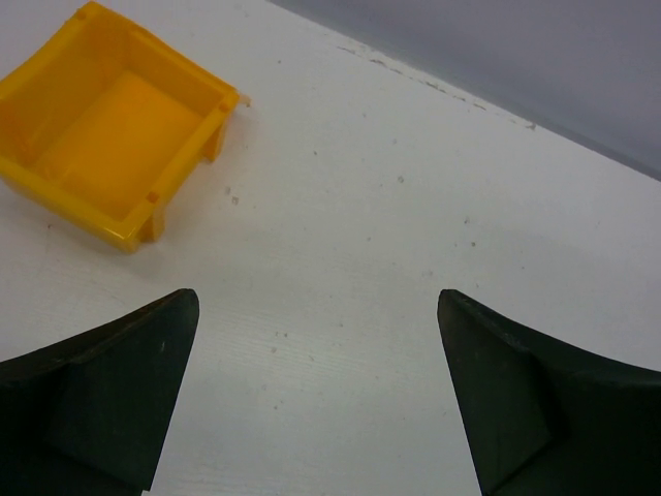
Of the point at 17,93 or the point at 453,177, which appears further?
the point at 453,177

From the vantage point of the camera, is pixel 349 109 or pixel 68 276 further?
pixel 349 109

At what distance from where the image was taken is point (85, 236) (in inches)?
12.34

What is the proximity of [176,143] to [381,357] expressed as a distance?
0.270 meters

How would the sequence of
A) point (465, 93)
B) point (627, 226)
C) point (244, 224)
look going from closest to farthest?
point (244, 224)
point (465, 93)
point (627, 226)

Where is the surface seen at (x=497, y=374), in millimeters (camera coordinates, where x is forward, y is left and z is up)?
(98, -39, -30)

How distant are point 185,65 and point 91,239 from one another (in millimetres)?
163

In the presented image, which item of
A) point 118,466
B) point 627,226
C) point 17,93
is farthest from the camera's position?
point 627,226

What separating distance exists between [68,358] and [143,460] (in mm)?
43

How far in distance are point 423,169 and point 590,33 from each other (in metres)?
0.261

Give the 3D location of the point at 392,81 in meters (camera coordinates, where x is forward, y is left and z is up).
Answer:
(0.481, -0.067, 0.204)

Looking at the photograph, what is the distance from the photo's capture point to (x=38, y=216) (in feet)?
0.999

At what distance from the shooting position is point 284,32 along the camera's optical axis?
17.51 inches

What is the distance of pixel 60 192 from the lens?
25.1 cm

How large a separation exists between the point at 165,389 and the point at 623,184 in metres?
0.675

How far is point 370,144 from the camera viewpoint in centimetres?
44.1

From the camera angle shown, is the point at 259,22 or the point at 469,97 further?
the point at 469,97

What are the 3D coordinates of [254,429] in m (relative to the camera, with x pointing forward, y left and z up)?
(0.317, 0.065, -0.141)

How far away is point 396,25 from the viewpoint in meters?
0.490

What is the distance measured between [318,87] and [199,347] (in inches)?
11.65

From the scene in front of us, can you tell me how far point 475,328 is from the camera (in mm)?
112

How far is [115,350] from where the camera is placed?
0.093m

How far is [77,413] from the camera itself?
0.261ft
